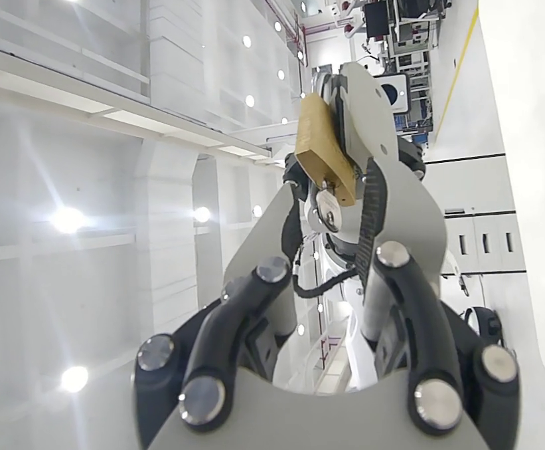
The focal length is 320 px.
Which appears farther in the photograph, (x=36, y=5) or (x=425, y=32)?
(x=425, y=32)

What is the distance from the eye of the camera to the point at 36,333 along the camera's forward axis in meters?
3.13

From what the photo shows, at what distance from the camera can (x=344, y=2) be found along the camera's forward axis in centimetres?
524.8

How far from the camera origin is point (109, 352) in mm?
3673

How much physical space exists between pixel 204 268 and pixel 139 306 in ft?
3.11

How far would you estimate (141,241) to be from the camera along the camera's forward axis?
148.32 inches

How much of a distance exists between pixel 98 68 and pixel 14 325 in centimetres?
262.8

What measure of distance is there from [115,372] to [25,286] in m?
1.36

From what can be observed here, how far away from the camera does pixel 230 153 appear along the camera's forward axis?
4861 millimetres

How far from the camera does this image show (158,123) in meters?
3.37

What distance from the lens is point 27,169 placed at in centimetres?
299.1

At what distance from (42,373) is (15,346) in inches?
14.86

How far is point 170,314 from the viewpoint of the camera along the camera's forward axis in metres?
3.94

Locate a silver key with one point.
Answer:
(328, 212)

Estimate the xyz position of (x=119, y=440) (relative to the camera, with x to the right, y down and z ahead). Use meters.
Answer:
(-1.665, 2.339, 3.750)

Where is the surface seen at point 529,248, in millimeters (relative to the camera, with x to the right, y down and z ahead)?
(383, 38, 435)

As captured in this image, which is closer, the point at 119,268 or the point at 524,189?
the point at 524,189

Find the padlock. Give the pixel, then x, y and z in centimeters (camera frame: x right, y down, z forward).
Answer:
(320,149), at (2.0, -3.1, 12.7)

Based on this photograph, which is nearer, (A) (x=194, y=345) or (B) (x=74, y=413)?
(A) (x=194, y=345)
